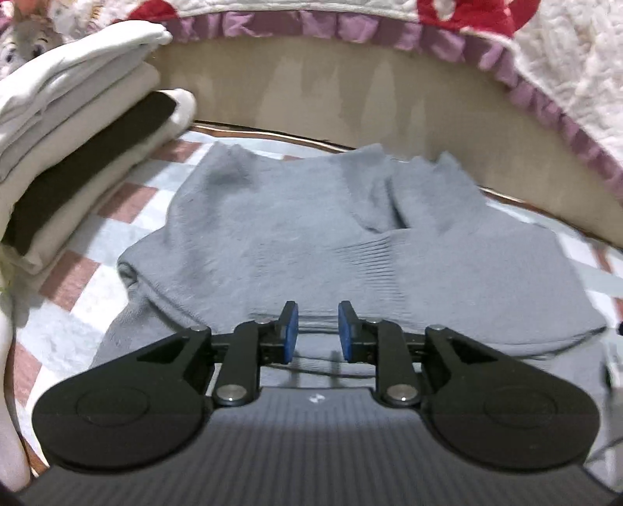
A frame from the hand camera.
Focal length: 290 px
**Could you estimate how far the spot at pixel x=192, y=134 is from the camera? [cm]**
46 centimetres.

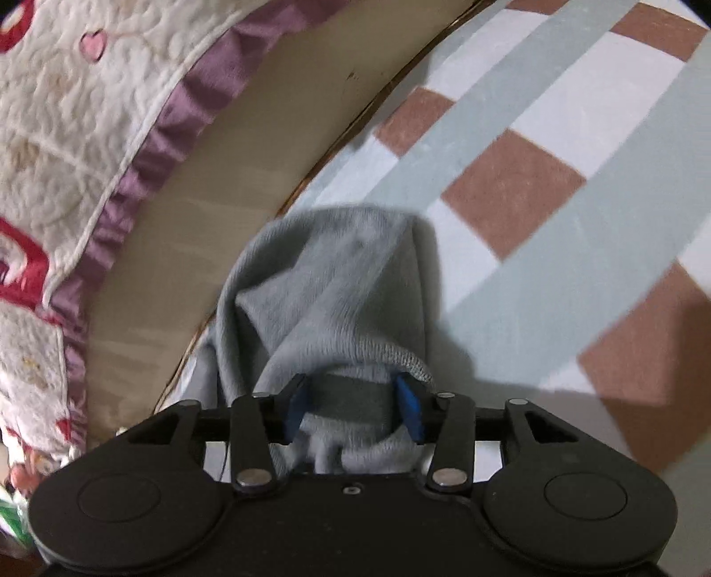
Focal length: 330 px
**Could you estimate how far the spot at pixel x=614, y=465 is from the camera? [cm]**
5 centimetres.

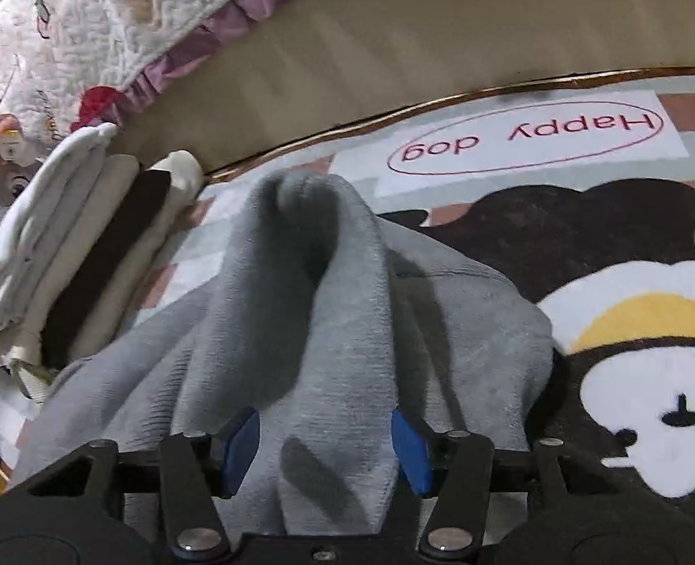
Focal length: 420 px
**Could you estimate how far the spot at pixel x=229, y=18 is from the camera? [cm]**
42 centimetres.

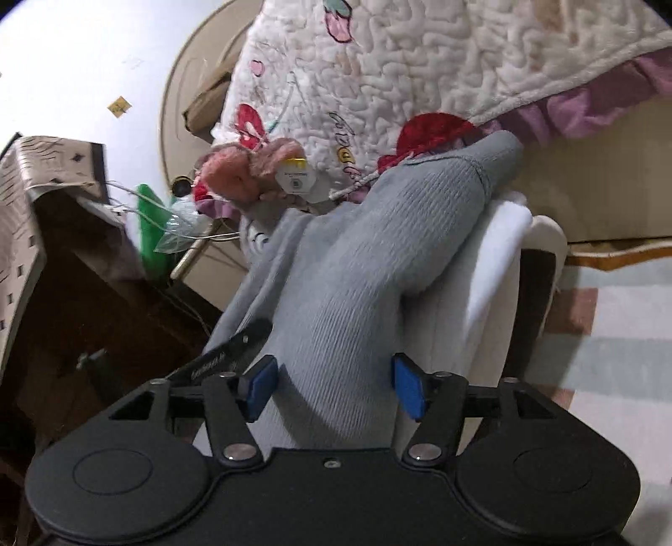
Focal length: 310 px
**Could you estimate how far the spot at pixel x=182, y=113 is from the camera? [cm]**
95 centimetres.

